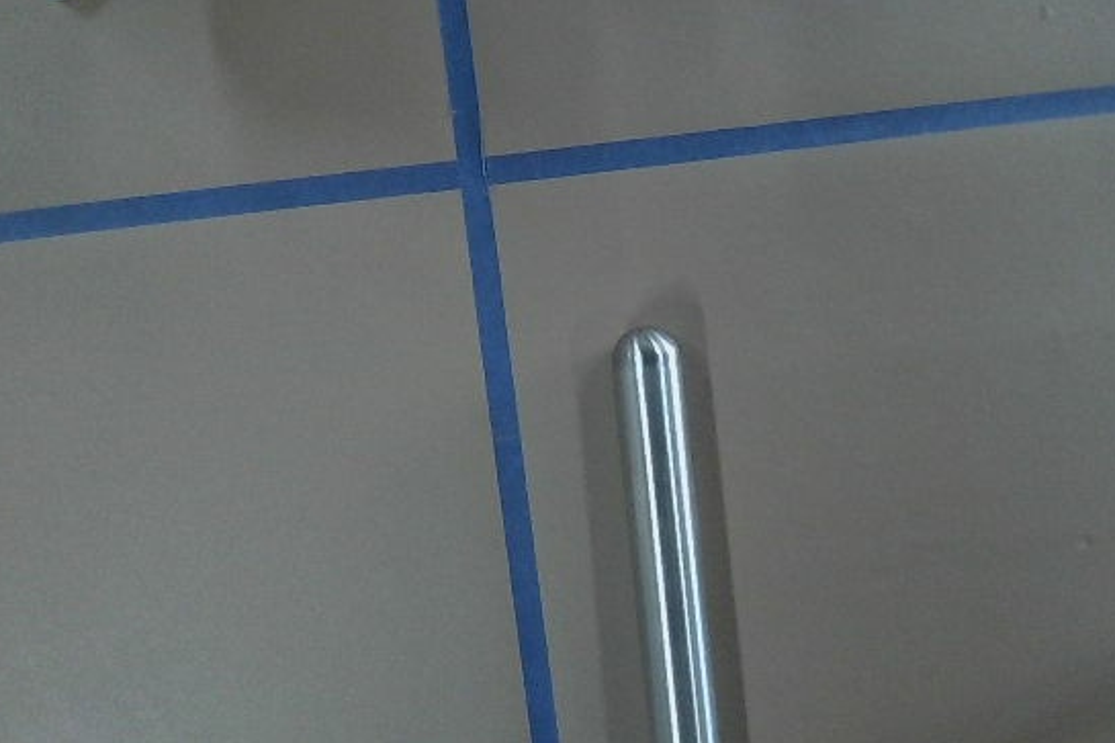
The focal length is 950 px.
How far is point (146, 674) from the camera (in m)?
0.33
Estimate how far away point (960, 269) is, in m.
0.34
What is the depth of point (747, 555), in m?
0.34
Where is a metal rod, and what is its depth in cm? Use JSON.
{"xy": [649, 385], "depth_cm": 32.5}
